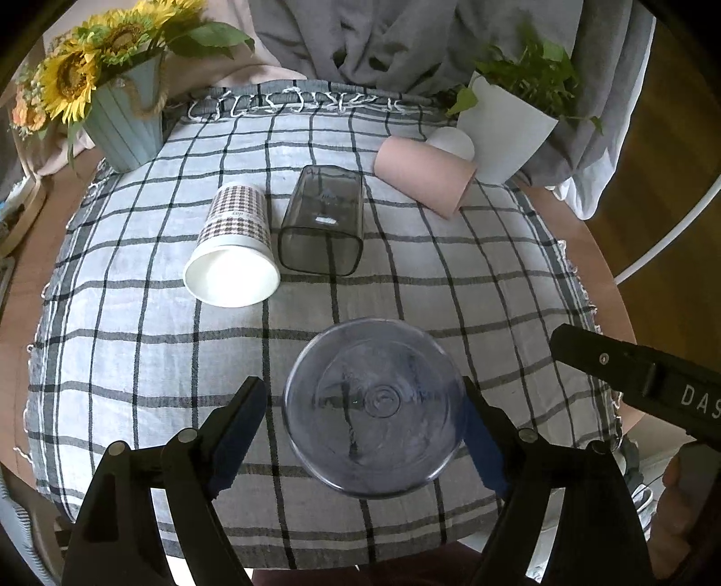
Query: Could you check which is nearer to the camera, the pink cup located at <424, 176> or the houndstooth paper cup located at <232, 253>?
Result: houndstooth paper cup
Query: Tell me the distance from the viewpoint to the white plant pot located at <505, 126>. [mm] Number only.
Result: 270
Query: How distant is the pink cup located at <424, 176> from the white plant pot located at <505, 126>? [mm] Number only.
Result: 160
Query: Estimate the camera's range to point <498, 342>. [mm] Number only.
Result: 244
